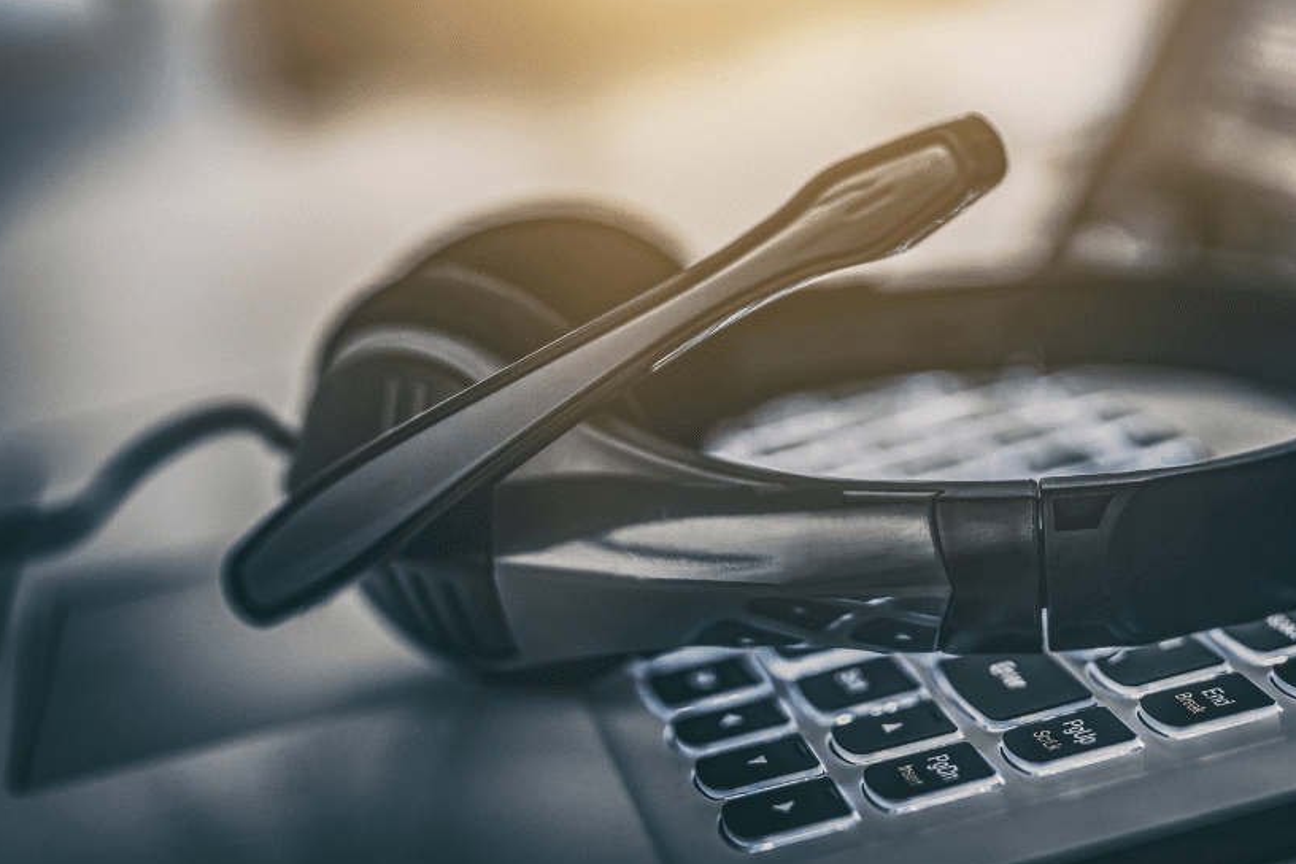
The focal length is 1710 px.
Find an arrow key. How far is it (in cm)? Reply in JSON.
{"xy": [785, 815], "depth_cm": 21.0}
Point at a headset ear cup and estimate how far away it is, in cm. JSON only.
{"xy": [453, 354], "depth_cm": 24.4}
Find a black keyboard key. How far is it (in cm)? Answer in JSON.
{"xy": [1012, 688], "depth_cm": 22.9}
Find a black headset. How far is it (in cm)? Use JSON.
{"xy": [672, 540], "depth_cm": 23.3}
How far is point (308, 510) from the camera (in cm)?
23.2
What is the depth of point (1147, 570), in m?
0.23
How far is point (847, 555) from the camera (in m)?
0.23
